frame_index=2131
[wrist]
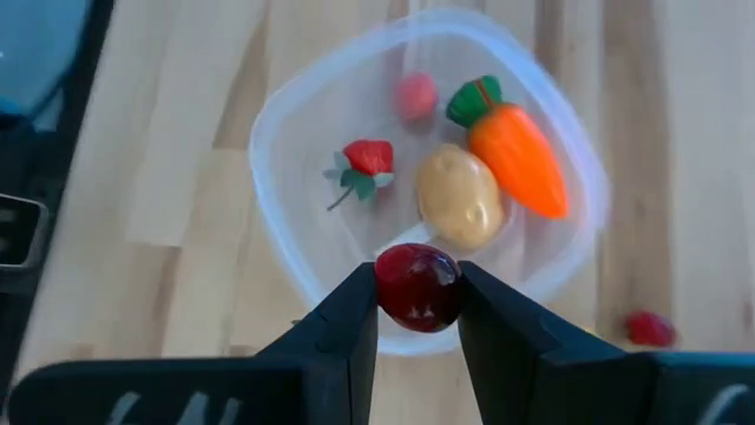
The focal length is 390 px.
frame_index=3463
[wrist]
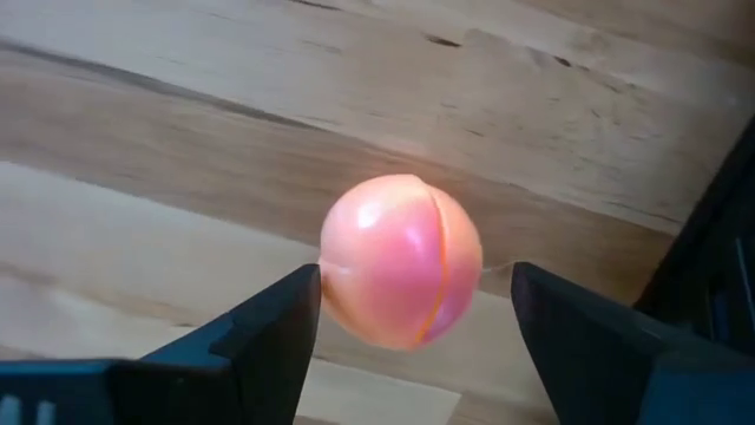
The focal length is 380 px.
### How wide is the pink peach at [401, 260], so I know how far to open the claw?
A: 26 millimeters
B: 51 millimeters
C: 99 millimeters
B

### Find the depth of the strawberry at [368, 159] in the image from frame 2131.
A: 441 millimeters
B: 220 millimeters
B

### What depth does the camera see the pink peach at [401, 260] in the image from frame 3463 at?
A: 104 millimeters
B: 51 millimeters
A

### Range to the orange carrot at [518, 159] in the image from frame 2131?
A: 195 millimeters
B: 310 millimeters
A

